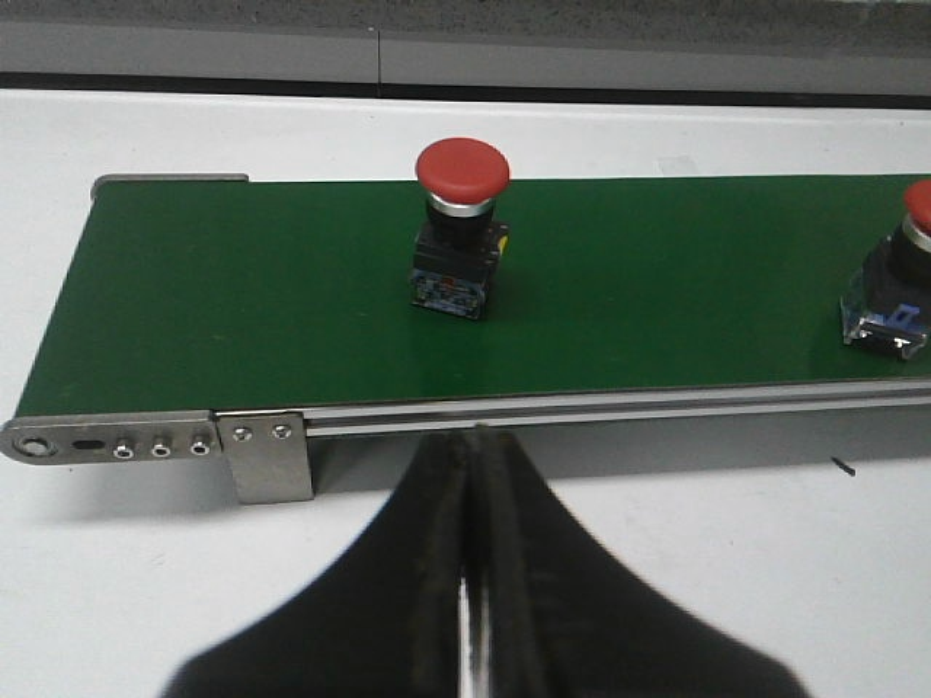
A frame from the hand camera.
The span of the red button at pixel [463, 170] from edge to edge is 3.6 cm.
